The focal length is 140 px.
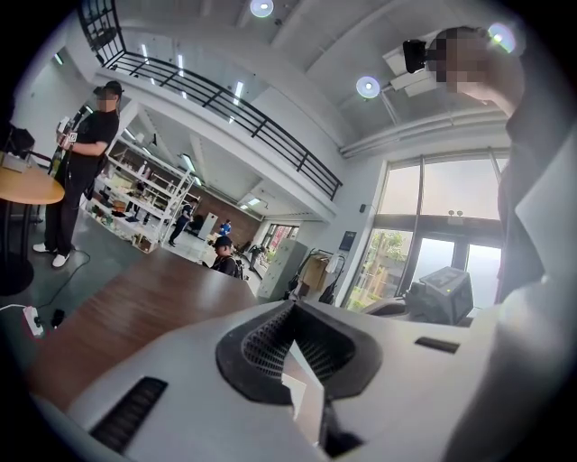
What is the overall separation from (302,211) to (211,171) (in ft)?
11.772

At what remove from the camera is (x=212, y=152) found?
303.8 centimetres

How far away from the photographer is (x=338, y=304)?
8.059 ft

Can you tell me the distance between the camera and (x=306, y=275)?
2773 millimetres

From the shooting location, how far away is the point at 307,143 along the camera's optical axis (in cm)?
327.5

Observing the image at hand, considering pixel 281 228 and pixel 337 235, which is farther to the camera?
pixel 281 228

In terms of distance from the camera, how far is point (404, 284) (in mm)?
1773

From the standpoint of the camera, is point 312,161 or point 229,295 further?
point 312,161

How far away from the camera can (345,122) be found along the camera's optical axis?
3407 mm

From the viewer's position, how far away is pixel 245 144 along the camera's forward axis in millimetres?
2278

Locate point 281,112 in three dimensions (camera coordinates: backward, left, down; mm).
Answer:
(-2821, 235, -3088)

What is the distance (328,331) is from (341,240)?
3.099 metres

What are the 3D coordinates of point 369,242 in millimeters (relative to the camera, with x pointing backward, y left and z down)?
(-2690, -1682, 210)

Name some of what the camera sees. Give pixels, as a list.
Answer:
- table [136,302]

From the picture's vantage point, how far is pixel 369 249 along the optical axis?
2.678 meters

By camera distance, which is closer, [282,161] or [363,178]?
[282,161]

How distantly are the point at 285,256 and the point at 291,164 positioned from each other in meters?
2.377

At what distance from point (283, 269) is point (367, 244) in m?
2.111
